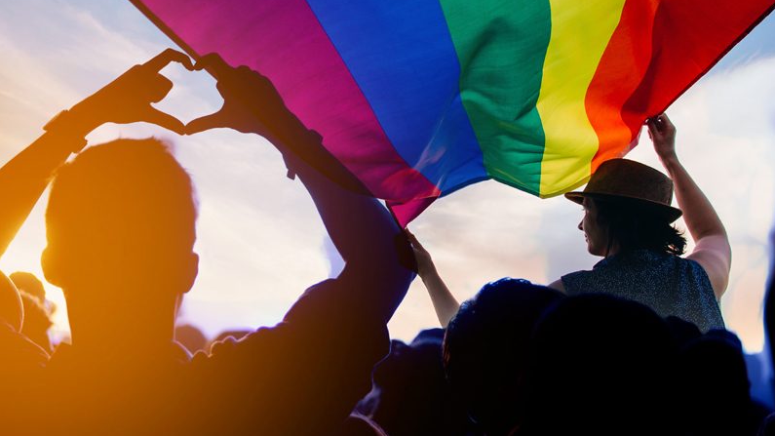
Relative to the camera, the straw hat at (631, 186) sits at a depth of 1.87 m.
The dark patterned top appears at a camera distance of 1.64 m.
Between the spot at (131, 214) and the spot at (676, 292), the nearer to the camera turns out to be the spot at (131, 214).
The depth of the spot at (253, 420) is 0.81 m.
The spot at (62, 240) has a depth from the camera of 0.94 m.
